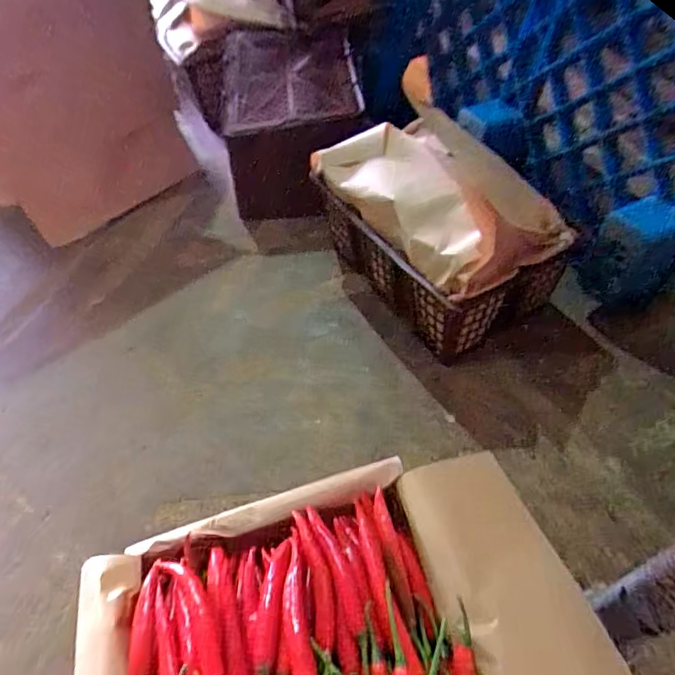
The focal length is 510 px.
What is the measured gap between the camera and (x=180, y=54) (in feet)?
4.512

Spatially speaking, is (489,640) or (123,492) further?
(123,492)

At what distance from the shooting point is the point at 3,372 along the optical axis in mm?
1066

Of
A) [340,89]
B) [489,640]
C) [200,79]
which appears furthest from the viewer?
[200,79]

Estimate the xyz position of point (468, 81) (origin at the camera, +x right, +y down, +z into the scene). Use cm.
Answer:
(31.8, -62.2, 123.2)

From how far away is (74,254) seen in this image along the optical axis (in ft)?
4.239

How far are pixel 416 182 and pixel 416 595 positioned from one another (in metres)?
0.635

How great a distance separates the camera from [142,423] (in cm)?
95.2

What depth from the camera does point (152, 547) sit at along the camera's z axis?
50.8 cm

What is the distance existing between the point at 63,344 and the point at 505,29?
1.141 m

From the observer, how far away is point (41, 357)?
3.579 feet

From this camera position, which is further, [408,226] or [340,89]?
[340,89]

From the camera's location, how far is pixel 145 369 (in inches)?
40.45

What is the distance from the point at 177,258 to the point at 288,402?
538 mm

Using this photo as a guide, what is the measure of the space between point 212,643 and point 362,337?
2.142 feet

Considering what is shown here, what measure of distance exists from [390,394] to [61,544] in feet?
1.946

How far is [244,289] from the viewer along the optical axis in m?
1.121

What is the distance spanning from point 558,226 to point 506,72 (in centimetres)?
43.1

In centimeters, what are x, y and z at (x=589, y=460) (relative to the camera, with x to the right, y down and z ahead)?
(40.2, 19.7, 81.0)

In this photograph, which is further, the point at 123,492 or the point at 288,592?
the point at 123,492

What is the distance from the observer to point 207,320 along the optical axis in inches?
42.86

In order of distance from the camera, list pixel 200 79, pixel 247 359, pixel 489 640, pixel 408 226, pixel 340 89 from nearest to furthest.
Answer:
pixel 489 640, pixel 408 226, pixel 247 359, pixel 340 89, pixel 200 79

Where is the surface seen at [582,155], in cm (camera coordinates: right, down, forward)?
(51.1, -37.8, 105.6)
